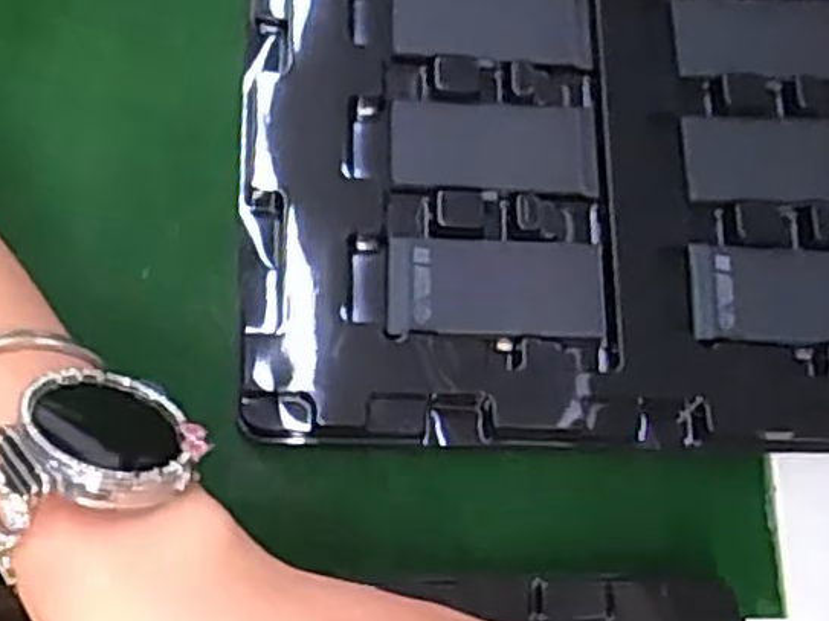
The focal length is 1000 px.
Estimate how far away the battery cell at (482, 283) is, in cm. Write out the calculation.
Edge pixels: (387, 286), (603, 291)
Actual size ≈ 7.7 cm
Size in pixels = √((603 − 387)² + (291 − 286)²) = 216 px
Distance from the camera = focal length × actual size ÷ size in pixels = 1000 × 7.7 ÷ 216 = 35.6 cm
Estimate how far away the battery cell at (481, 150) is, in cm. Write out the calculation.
Edge pixels: (391, 144), (597, 154)
Actual size ≈ 7.6 cm
Size in pixels = √((597 − 391)² + (154 − 144)²) = 206 px
Distance from the camera = focal length × actual size ÷ size in pixels = 1000 × 7.6 ÷ 206 = 36.9 cm
